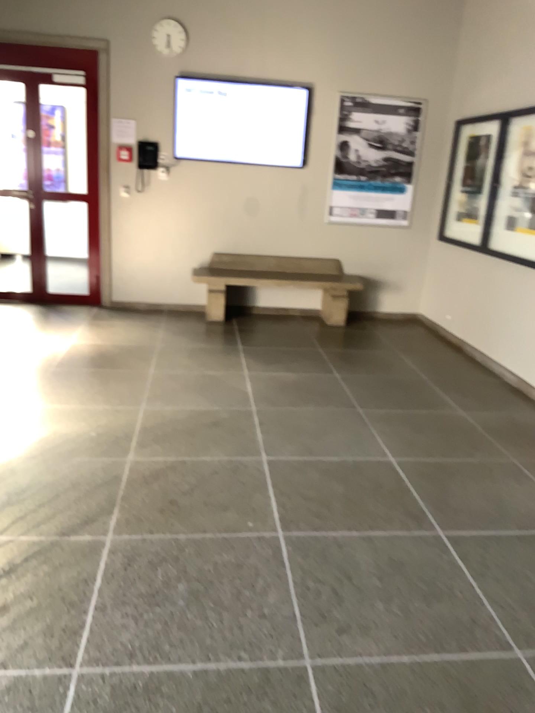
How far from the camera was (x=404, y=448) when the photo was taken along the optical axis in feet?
11.0

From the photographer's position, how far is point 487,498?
288 centimetres

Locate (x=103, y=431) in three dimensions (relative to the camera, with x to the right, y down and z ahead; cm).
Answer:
(-91, 43, 331)

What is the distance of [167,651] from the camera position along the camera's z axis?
72.7 inches

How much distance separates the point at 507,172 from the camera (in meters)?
4.75

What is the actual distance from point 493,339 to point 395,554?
116 inches

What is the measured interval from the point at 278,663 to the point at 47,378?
2755 mm

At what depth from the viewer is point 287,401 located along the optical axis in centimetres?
393

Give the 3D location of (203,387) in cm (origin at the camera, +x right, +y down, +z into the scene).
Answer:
(-44, 22, 408)

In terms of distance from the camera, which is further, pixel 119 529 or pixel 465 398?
pixel 465 398

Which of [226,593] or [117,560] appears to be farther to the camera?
[117,560]

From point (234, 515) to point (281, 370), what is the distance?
6.64 feet

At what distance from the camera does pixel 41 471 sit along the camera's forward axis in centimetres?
286

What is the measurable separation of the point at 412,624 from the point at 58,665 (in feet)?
3.73

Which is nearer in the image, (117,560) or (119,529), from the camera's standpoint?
(117,560)

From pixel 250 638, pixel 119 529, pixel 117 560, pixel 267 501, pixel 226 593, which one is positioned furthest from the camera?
pixel 267 501

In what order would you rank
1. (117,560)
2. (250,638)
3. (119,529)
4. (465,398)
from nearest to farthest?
(250,638), (117,560), (119,529), (465,398)

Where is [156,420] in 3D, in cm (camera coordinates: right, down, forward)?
(-66, 39, 350)

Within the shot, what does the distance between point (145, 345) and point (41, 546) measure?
8.93 ft

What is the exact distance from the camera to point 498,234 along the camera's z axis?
15.8 ft

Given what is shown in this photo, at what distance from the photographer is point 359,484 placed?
2.93m

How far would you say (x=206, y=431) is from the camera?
3402 mm

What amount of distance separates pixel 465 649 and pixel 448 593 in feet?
0.87
